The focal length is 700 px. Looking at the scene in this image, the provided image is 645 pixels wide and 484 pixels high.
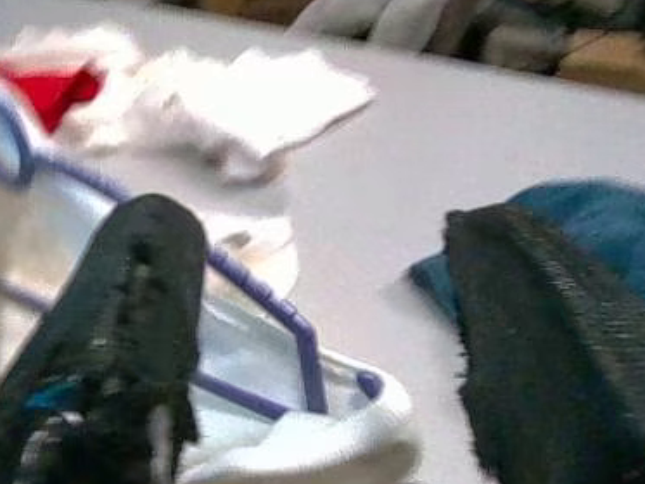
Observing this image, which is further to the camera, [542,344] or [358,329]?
[358,329]

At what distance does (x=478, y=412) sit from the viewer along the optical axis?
8.7 cm

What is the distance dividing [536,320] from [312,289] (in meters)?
0.420

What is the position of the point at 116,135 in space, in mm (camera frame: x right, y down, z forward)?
(-204, -104, 657)

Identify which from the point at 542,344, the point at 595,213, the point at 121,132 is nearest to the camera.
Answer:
the point at 542,344

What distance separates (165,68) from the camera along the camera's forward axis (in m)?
0.699

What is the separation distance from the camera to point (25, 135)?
0.843ft

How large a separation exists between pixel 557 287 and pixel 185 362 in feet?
0.128

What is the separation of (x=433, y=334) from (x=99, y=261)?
397 mm

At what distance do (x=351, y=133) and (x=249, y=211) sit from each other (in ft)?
0.640

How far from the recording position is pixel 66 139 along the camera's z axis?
662 millimetres

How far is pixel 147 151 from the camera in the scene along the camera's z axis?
2.136 feet

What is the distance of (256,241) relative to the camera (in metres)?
0.537

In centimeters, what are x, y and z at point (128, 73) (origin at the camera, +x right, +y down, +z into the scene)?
(-21.3, -18.3, 72.2)

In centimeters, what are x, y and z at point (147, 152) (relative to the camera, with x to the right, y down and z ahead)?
(-17.0, -8.6, 64.8)

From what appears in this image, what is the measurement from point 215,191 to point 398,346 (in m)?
0.236

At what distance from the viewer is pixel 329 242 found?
54.2 centimetres

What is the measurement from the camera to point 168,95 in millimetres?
662

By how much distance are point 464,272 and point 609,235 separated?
0.357 meters

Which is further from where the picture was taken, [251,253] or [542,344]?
[251,253]

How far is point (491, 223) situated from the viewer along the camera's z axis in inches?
3.41

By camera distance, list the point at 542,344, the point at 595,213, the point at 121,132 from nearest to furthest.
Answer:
the point at 542,344 → the point at 595,213 → the point at 121,132
